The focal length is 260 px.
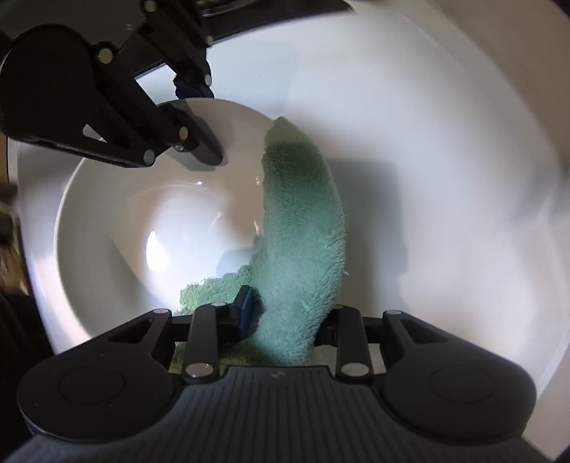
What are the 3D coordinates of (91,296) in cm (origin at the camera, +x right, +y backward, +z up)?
(-13.6, -15.8, -4.6)

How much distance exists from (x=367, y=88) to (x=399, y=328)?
0.299m

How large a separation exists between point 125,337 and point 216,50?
346 millimetres

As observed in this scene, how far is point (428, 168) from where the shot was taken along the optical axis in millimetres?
259

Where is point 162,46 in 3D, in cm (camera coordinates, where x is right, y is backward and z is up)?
(-6.5, -11.4, 10.6)

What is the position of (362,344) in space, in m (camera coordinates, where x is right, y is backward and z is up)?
(0.025, -0.070, -0.032)

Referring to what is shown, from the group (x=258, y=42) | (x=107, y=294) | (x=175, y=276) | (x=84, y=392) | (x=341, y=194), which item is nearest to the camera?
(x=84, y=392)

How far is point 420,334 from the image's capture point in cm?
7.3

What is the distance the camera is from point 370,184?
0.250 m

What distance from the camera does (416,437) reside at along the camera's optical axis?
0.110 ft

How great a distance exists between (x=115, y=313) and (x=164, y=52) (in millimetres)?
182

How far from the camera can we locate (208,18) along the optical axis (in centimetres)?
29.2

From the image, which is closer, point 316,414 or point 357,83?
point 316,414

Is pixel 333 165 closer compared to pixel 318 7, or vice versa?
pixel 333 165

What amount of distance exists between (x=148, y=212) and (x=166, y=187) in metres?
0.024

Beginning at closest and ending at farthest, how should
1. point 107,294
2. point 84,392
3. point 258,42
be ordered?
point 84,392 < point 107,294 < point 258,42

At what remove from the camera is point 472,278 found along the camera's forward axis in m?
0.234

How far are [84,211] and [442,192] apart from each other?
33.9cm

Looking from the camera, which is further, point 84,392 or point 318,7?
point 318,7

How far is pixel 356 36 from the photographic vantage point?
30.4cm

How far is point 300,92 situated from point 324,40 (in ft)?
0.387

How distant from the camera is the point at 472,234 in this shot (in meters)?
0.245

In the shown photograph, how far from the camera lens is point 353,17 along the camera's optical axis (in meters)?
0.318
